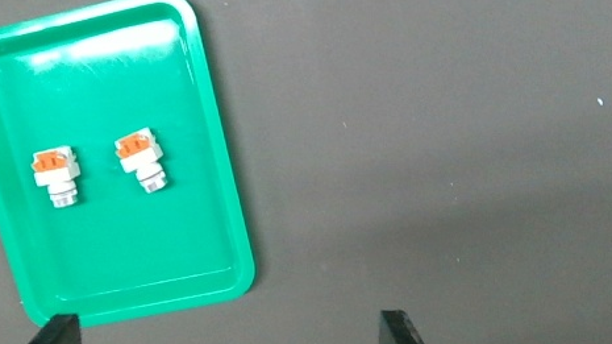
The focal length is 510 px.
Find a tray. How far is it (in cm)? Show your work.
Pixel: (183, 227)
Edge pixels: (66, 12), (138, 316)
Apparent span = sqrt((138 - 66)^2 + (316 - 12)^2) = 312 px
Real span: about 32.9 cm
Depth = focal length * real span / apparent span = 510 * 32.9 / 312 = 53.8 cm
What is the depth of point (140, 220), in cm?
56.9
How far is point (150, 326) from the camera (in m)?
0.590
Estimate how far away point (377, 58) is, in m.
0.527
